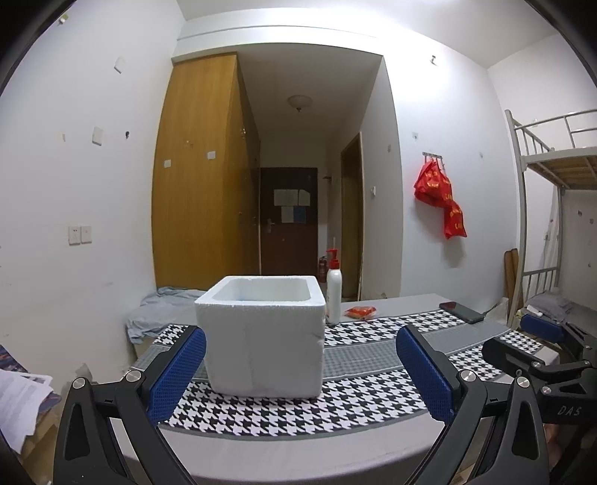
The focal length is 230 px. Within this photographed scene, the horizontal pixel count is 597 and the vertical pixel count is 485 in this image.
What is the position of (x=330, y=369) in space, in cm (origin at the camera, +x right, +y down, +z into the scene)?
(5.8, 20.7, 39.6)

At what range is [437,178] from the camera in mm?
1382

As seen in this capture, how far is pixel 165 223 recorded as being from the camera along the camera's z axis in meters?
1.49

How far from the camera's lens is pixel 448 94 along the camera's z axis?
54.79 inches

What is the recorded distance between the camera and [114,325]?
3.186ft

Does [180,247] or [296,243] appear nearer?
[180,247]

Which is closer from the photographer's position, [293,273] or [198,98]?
[198,98]

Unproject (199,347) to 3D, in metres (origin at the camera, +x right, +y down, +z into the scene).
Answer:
(-0.051, 0.045, 0.102)

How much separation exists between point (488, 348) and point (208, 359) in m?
0.34

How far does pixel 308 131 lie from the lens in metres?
3.44

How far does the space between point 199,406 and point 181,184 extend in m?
1.59

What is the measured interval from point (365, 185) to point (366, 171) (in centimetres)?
15.0

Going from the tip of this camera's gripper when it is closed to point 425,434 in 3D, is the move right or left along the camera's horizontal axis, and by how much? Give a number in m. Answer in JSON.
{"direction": "right", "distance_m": 0.168}

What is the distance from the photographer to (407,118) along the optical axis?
1413 mm

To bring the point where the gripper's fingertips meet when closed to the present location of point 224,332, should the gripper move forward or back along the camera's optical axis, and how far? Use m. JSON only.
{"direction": "forward", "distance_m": 0.161}

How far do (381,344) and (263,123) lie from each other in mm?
3518

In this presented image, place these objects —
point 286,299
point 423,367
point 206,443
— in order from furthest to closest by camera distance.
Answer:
point 286,299 → point 206,443 → point 423,367

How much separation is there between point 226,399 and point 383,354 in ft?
1.05

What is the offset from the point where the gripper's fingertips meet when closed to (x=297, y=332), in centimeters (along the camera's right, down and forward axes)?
(-0.3, 6.2, 16.5)

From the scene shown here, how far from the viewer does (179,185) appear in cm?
146.0

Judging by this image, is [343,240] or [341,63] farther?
[343,240]

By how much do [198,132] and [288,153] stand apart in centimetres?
276.6

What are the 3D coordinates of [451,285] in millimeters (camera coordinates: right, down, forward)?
(1278, 224, 1633)

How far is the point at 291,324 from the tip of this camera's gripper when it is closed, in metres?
0.17

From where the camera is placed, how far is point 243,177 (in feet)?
7.74

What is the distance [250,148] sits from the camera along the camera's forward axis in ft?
8.86

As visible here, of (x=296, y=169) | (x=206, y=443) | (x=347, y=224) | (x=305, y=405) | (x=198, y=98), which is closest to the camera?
(x=206, y=443)
